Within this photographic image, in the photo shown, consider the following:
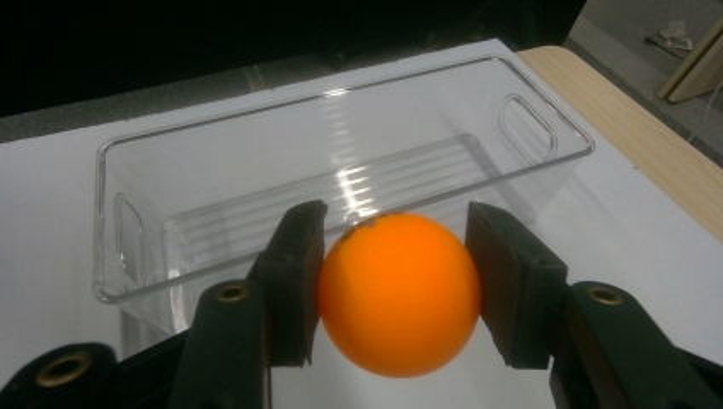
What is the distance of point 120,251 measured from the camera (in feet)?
0.588

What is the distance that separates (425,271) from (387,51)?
5.095 feet

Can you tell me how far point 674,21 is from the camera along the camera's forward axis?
5.757 feet

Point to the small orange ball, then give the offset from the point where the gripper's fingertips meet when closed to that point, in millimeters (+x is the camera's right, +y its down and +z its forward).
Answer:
(396, 290), offset (-3, 8, -48)

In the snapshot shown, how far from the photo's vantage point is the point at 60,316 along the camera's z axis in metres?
0.215

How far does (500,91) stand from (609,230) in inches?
4.94

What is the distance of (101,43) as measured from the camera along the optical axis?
3.534ft

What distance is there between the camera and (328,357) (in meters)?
0.207

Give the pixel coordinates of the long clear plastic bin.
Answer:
(341, 181)

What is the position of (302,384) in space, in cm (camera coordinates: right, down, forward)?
(-3.1, 9.7, 19.8)

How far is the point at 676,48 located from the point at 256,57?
176.8cm

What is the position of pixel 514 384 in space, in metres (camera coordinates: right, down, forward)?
(0.084, 0.099, 0.201)

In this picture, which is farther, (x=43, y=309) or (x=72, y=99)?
(x=72, y=99)

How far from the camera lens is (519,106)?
25.4 centimetres

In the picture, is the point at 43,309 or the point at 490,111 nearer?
the point at 43,309

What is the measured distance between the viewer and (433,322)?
6.5 cm

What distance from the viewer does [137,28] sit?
3.541 feet

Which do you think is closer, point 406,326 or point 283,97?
point 406,326

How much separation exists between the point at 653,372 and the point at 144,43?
138.0 cm
